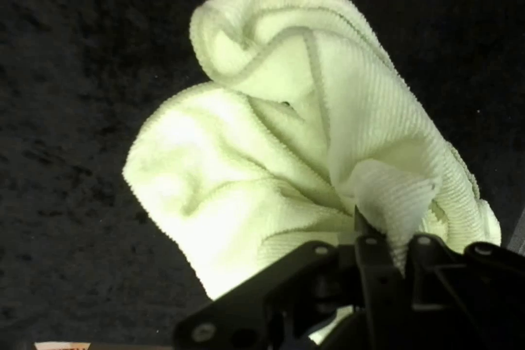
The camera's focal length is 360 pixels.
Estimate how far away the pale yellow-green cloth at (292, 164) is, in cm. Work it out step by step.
Real size ≈ 14.3 cm
Opposite edges: (177, 244), (406, 85)
Apparent size = √((406 - 177)² + (244 - 85)²) = 279 px
Depth = focal length × real size / apparent size = 360 × 14.3 / 279 = 18.5 cm
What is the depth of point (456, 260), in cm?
11.9
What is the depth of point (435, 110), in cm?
20.8
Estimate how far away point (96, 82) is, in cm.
19.0
